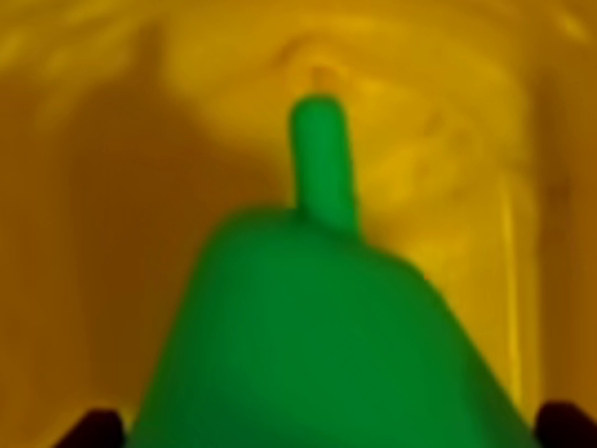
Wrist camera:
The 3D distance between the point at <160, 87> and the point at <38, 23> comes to 1.6 inches.
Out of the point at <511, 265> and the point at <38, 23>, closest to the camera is the point at <38, 23>.
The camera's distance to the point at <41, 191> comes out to 7.1 inches.
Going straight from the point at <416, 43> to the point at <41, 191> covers 3.7 inches.
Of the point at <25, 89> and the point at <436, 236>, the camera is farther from the point at <436, 236>.
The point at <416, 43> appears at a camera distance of 8.0 inches.
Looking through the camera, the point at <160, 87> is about 7.7 inches away.
